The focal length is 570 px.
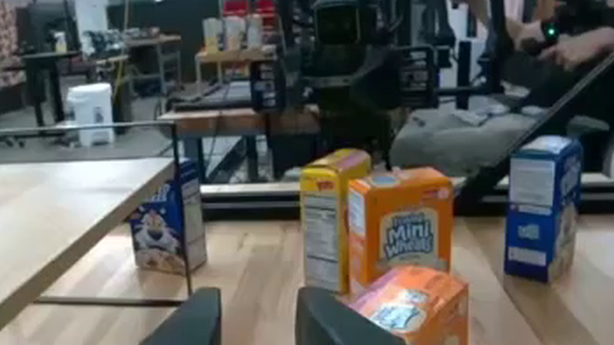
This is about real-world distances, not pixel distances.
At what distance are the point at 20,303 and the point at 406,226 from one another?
0.315 m

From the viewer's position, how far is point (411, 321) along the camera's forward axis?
25.9 centimetres

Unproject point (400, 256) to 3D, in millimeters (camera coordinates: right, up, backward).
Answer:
(75, -70, -482)

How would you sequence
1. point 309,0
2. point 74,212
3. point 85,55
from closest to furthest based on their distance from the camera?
point 74,212, point 309,0, point 85,55

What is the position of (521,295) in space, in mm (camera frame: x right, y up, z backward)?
(193, -113, -547)

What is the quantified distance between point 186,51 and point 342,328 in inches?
178.08

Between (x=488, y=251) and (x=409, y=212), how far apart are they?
8.54 inches

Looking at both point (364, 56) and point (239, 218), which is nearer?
point (364, 56)

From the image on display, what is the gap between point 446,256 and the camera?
0.495 m

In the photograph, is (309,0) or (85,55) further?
(85,55)

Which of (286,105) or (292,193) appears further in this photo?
(292,193)

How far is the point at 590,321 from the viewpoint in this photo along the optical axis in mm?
500

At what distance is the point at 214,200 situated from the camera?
814mm

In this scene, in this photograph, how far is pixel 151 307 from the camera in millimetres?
534

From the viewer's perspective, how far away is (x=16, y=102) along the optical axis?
3983 mm

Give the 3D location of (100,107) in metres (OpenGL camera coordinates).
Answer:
(-1.604, 0.512, -4.290)

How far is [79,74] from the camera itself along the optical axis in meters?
4.253

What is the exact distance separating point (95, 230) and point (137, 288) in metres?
0.266

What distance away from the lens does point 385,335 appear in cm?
8.5

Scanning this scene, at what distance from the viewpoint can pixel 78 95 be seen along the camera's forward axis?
4224 mm

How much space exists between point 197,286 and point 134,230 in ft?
0.323

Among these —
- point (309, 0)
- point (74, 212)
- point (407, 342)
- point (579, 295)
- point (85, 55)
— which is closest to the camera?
point (407, 342)

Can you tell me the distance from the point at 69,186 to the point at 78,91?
4.162 m
